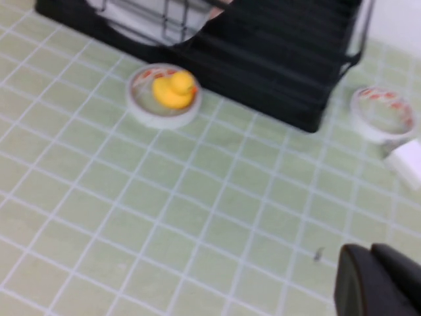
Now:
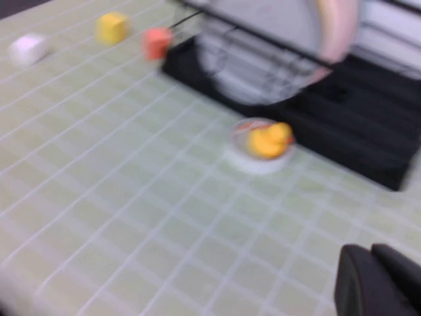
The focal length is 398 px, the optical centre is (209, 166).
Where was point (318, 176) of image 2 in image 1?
[231, 123]
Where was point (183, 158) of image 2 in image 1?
[79, 121]
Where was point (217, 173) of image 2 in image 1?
[121, 134]
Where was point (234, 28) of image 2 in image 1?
out of view
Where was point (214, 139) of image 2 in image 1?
[114, 92]
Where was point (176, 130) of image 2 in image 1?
[67, 85]
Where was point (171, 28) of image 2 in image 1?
out of view
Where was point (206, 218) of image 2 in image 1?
[113, 189]
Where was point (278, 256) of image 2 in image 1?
[194, 220]
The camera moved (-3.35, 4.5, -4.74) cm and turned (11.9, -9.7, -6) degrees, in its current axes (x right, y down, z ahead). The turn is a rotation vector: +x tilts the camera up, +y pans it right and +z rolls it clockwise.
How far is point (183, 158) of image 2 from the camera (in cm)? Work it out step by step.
Same point in image 1: (79, 121)
Lens distortion: small
With the camera's turn undone = (79, 121) rotated by (-11.9, 9.7, 6) degrees = (152, 195)
Shift in y = 195 - 158 = 37 px
Pixels from centre = 195 - 166 = 29 px
Depth = (focal length · move down - pixels from centre · move ahead) / shift = (398 · 4.5 - 29 · (-4.74)) / 37 = (1791 - (-137.46)) / 37 = 1928.46 / 37 = 52.1 cm
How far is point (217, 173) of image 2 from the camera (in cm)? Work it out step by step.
Same point in image 1: (121, 134)
Lens distortion: small
With the camera's turn undone = (121, 134) rotated by (-11.9, 9.7, 6) degrees = (189, 211)
Shift in y = 211 - 173 = 38 px
Pixels from centre = 211 - 166 = 45 px
Depth = (focal length · move down - pixels from centre · move ahead) / shift = (398 · 4.5 - 45 · (-4.74)) / 38 = (1791 - (-213.3)) / 38 = 2004.3 / 38 = 52.7 cm
